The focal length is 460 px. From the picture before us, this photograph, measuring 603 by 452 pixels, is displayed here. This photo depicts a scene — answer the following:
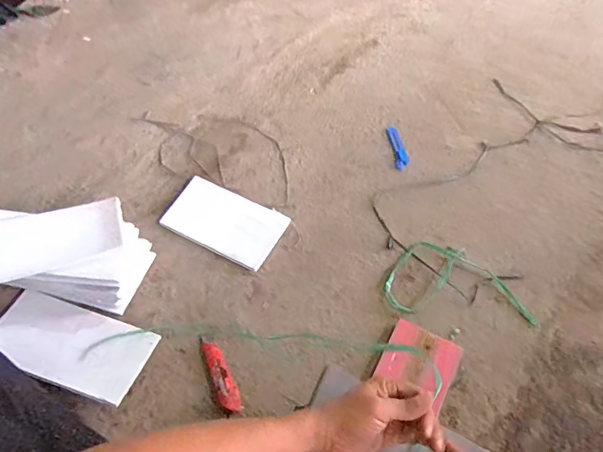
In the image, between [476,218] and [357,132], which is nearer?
[476,218]

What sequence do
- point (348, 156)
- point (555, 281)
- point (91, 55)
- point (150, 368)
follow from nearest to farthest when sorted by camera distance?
1. point (150, 368)
2. point (555, 281)
3. point (348, 156)
4. point (91, 55)

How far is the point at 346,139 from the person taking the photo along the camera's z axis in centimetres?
112.5

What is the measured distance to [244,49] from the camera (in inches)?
50.32

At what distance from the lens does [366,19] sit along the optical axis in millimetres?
1375

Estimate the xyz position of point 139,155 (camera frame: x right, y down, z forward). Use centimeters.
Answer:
(-37.2, -16.2, 107.5)

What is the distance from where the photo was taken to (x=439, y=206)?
1021 millimetres

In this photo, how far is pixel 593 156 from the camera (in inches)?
43.36

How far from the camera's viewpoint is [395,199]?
1034 mm

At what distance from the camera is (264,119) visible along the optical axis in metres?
1.155

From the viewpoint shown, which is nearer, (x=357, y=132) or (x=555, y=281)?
(x=555, y=281)

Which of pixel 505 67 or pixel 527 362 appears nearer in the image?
pixel 527 362

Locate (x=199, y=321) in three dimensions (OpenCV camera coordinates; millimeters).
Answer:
(-189, 177, 862)

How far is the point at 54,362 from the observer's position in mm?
766

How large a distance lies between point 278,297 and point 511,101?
0.806 meters

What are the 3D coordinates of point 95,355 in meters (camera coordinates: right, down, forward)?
(-0.346, 0.217, 0.787)

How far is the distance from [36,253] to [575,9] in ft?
5.395

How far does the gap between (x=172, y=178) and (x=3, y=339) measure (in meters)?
0.441

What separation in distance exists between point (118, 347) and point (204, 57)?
80.1 cm

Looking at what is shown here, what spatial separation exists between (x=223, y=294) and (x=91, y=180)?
39.6cm

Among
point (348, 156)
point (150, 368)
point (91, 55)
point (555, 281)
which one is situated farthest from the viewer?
point (91, 55)

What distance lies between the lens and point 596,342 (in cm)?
86.2

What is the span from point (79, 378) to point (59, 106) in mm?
690
